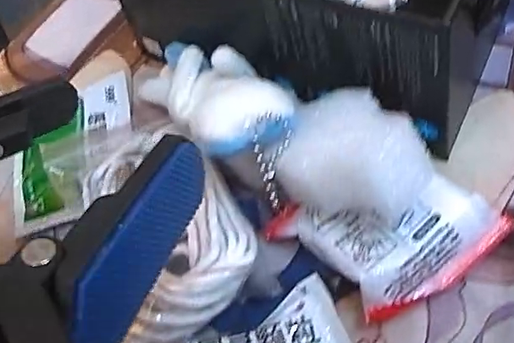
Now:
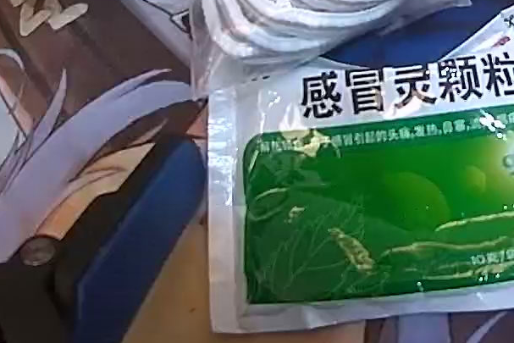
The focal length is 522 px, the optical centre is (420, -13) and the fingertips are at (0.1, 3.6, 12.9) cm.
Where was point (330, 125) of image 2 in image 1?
out of view
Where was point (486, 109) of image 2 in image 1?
out of view
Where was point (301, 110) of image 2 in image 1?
out of view
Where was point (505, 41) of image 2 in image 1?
[302, 306]
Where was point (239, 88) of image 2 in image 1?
out of view
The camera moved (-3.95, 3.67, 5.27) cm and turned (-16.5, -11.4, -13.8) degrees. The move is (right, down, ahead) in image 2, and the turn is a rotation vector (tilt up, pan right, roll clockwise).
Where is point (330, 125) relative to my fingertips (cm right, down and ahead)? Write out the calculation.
In image 1: out of view, so can't triangulate
Depth ~ 11.0 cm
Right of the camera = (x - centre x) * depth / focal length = (330 - 420) * 11.0 / 522 = -1.9 cm
Down from the camera = (y - centre y) * depth / focal length = (125 - (-13)) * 11.0 / 522 = 2.9 cm
Offset = (right, down, depth) - fingertips = (-1.9, 2.9, 11.0) - (0.1, 3.6, 12.9) = (-2.0, -0.7, -1.9) cm
If I closed now, would that point be between the fingertips? maybe
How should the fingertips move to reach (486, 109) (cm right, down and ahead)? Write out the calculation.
In image 1: out of view, so can't triangulate
Depth ~ 11.2 cm
Right of the camera = (x - centre x) * depth / focal length = (486 - 420) * 11.2 / 522 = 1.4 cm
Down from the camera = (y - centre y) * depth / focal length = (109 - (-13)) * 11.2 / 522 = 2.6 cm
Offset = (right, down, depth) - fingertips = (1.4, 2.6, 11.2) - (0.1, 3.6, 12.9) = (1.3, -1.0, -1.7) cm
If I closed now, would that point be between the fingertips? maybe
